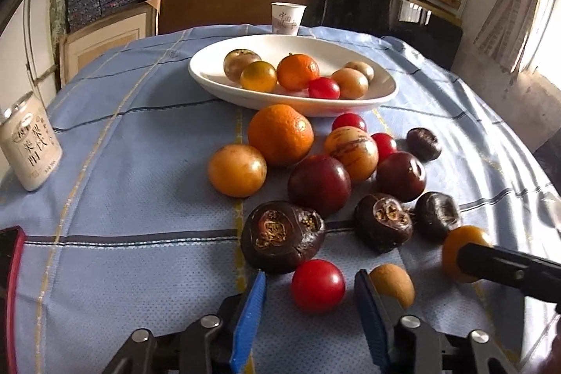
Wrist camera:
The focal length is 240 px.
Query: Quick check: how far is the small red fruit near (318, 286) from the table near (118, 272)?
Result: The distance is about 4.8 in.
Query: Give your best guess for how wide the small red fruit near (318, 286) is.
Result: About 1.1 in across.
Query: Which sits closer to the camera, the white dish near (235, 94) or the small tan fruit near (394, 285), in this frame?
Result: The small tan fruit is nearer.
Query: What's the range from the camera to the table near (118, 272)?
Result: 4.3 in, roughly.
Query: The white dish near (235, 94) and the small tan fruit near (394, 285): distance?
Result: Straight line: 7.2 in.
Query: For this image, determine the depth of the small red fruit near (318, 286).
Result: I'd say 4.3 in.
